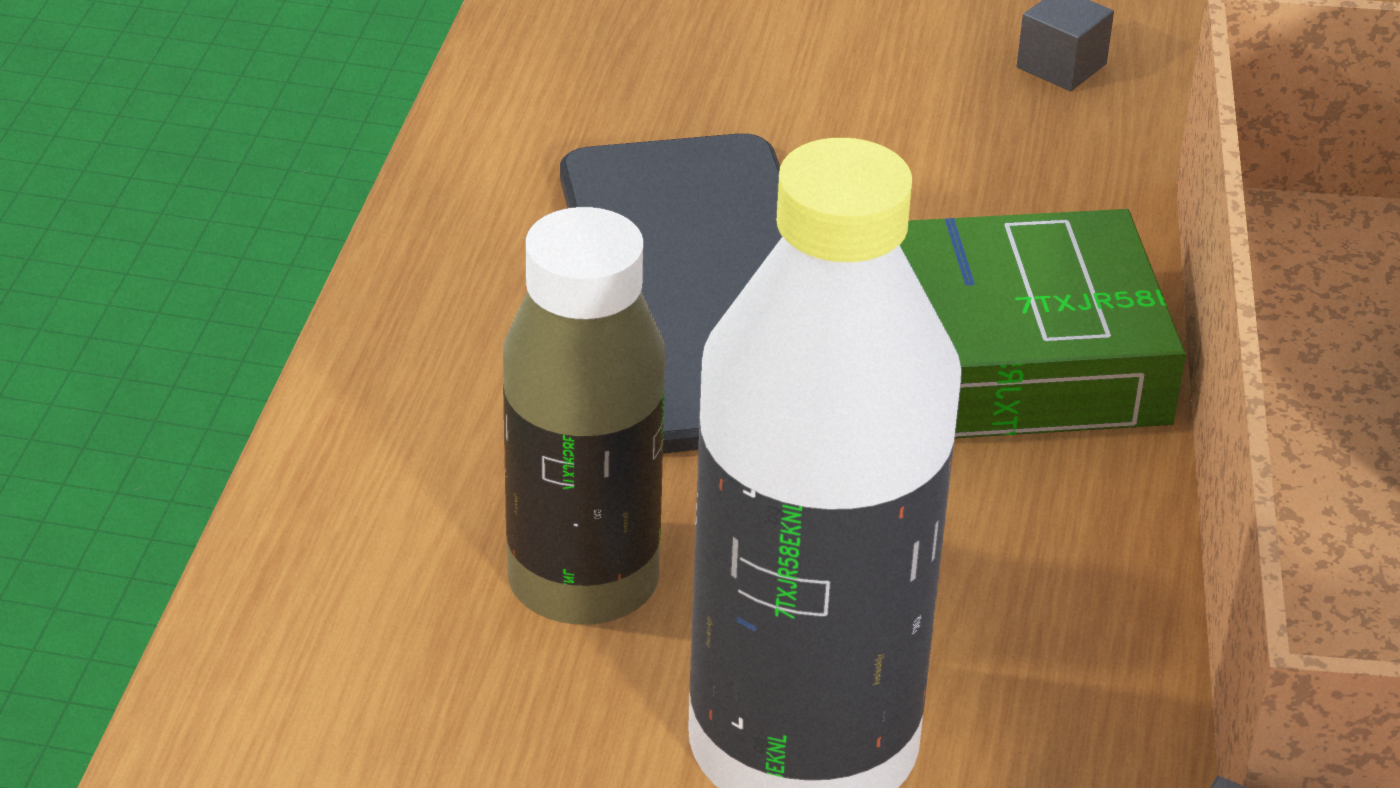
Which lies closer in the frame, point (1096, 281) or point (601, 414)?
point (601, 414)

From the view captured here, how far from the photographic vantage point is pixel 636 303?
2.469 ft

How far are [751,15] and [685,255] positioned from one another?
154 mm

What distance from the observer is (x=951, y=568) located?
82.6 cm

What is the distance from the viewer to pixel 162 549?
6.713 feet

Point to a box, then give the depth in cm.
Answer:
(1050,321), 86.5 cm

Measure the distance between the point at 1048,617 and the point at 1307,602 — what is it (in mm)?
73

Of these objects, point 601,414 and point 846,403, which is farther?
point 601,414

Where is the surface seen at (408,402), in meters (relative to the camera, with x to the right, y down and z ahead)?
(-0.087, 0.003, 0.874)

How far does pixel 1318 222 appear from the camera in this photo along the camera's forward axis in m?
0.951

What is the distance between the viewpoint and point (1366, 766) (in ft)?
2.340

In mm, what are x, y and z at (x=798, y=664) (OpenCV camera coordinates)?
(24, 66, 716)

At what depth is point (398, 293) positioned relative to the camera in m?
0.914

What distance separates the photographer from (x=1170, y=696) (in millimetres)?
790

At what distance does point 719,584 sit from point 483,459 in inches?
6.22

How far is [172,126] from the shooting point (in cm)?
243.5

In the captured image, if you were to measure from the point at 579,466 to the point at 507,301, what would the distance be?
15.6 cm

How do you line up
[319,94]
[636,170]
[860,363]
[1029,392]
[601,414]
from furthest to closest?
[319,94]
[636,170]
[1029,392]
[601,414]
[860,363]
